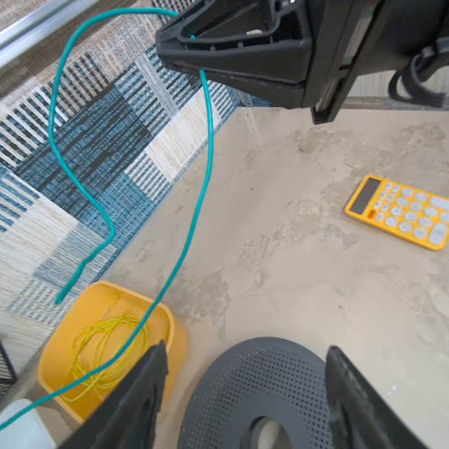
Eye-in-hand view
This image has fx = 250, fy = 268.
Could you estimate how far the perforated disc at [250, 372] is from the camera? Reply in plain English. It may not be in the frame, in which case answer 'None'. Maybe 29.0 cm.
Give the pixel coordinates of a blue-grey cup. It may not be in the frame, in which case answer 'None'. None
